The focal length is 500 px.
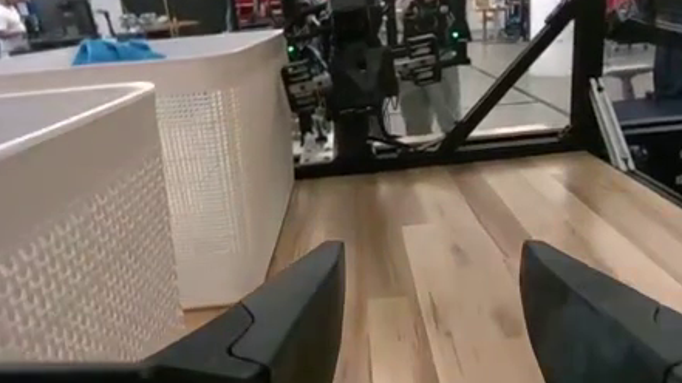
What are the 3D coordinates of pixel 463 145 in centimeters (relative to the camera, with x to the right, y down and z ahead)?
(19.3, -7.2, 77.4)

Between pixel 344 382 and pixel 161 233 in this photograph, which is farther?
pixel 344 382

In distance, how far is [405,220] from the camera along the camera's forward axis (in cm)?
59.0

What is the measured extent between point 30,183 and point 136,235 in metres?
0.067

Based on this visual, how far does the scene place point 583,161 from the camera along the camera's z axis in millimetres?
700

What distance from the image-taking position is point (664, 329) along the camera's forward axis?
6.3cm

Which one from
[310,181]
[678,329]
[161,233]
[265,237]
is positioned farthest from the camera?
[310,181]

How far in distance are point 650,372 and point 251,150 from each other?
408 millimetres

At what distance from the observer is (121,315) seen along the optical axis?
0.179m

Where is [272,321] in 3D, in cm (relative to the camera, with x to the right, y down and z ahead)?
(-0.9, 1.8, 7.0)

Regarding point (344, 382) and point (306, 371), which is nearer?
point (306, 371)

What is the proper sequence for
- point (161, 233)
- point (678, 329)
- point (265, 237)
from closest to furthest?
point (678, 329)
point (161, 233)
point (265, 237)

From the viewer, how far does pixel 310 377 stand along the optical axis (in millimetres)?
78

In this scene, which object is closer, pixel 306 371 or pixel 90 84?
pixel 306 371

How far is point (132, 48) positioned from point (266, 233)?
218 mm

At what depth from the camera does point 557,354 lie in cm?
8.5

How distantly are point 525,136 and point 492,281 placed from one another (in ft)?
1.387

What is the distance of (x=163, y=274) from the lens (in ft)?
0.725

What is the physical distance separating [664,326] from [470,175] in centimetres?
65.9

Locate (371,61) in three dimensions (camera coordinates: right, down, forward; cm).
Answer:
(3.5, -14.6, 55.4)

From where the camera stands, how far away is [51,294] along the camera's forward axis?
13.8 centimetres

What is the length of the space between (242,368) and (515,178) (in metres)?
0.665

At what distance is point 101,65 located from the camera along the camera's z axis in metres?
0.367
